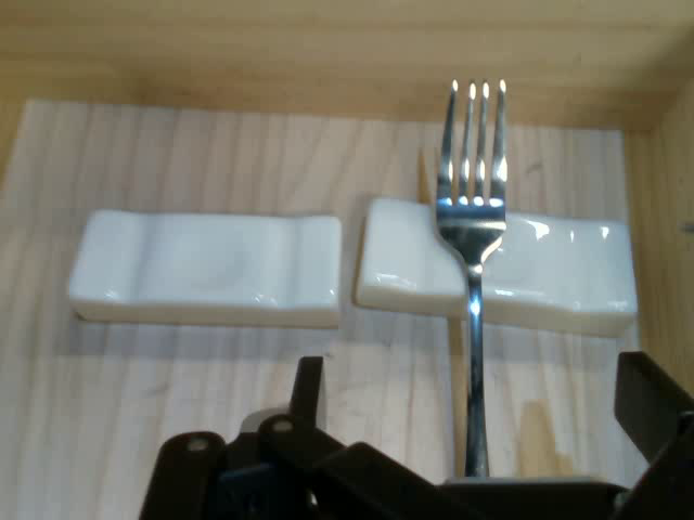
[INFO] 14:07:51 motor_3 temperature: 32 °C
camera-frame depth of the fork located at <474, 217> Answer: 255 mm
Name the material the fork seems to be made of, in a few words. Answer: Shiny metal
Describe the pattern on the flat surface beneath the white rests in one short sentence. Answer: The pale surface has a streaky wood grain running along it.
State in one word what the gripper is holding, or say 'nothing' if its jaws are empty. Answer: Nothing
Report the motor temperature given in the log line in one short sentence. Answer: The motor temperature is 32 °C.
